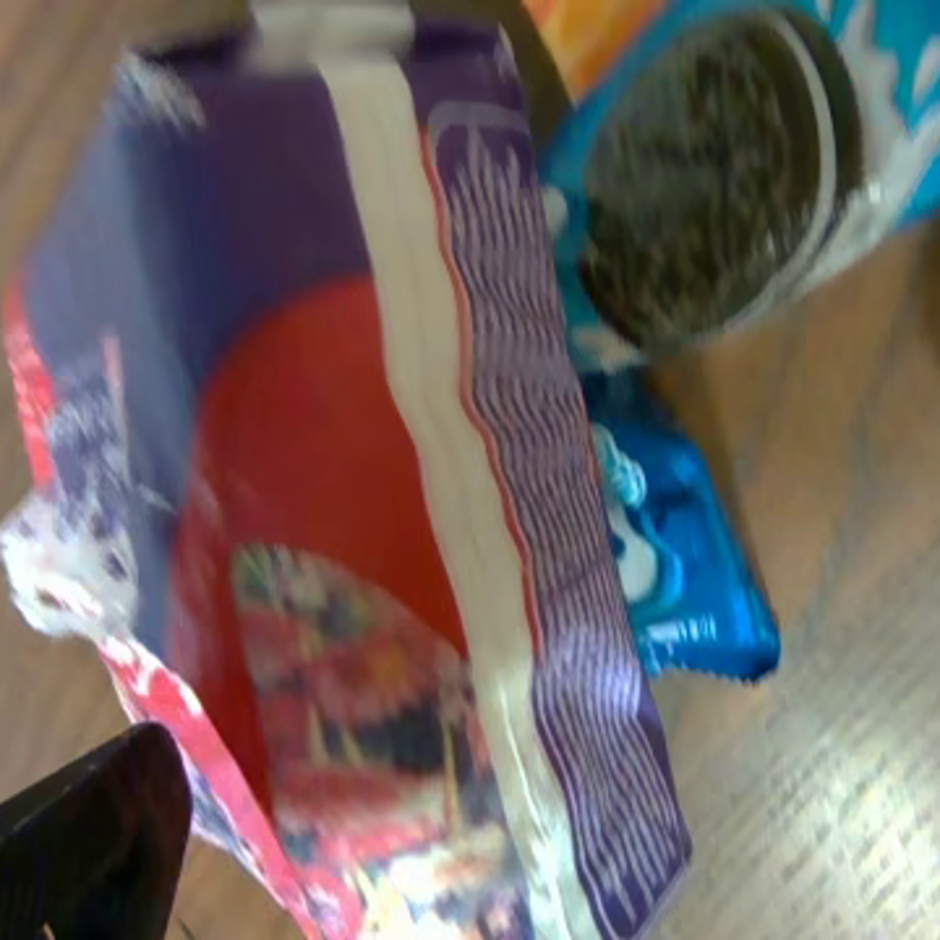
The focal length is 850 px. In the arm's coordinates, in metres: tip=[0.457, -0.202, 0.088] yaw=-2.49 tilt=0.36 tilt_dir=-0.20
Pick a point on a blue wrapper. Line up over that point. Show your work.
Blue wrapper: pixel (706, 627)
Going straight down, the gripper lands at: (622, 709)
Offset right in the picture ~ 0.004 m
Offset up in the picture ~ -0.009 m, after correcting for the viewing angle (in raw pixels, the point is above the landing spot)
Picture right, in the arm's axes = (cos(yaw), sin(yaw)) = (cos(-2.49), sin(-2.49)) = (-0.795, -0.606)
Picture up, in the arm's axes = (-sin(yaw), cos(yaw)) = (0.606, -0.795)
Move = offset right * picture right + offset up * picture up = 0.004 * (-0.795, -0.606) + (-0.009) * (0.606, -0.795) = (-0.009, 0.005) m
Target = tip + move = (0.457, -0.202) + (-0.009, 0.005) = (0.448, -0.197) m
Length of the move = sqrt((-0.009)**2 + 0.005**2) = 0.010 m
Lined up to begin with (within 0.02 m)? 0.010 < 0.02, so yes
